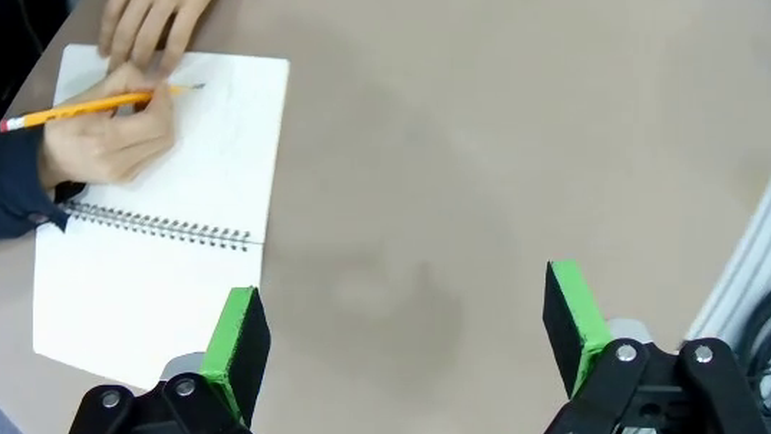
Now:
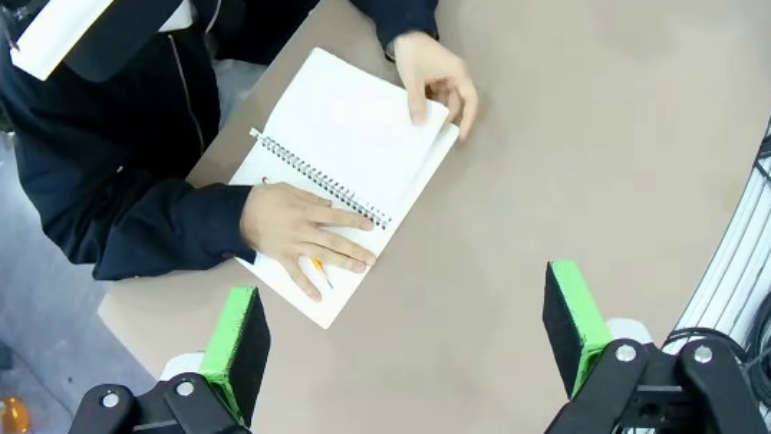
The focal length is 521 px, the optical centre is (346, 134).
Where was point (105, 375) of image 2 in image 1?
hidden
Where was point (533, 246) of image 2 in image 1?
[522, 240]
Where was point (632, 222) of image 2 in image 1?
[652, 211]
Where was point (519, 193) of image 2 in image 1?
[506, 159]
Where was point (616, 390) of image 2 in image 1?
on the gripper
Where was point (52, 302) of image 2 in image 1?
out of view
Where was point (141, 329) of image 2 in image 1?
out of view
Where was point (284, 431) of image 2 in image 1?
out of view
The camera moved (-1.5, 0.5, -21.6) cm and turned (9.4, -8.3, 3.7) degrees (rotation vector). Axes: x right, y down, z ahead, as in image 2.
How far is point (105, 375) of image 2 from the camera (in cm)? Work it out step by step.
Same point in image 1: hidden, so can't triangulate
Estimated depth: about 141.3 cm
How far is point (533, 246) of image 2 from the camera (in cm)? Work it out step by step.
Same point in image 1: (522, 240)
Lens distortion: too large to triangulate
Estimated depth: about 56.5 cm
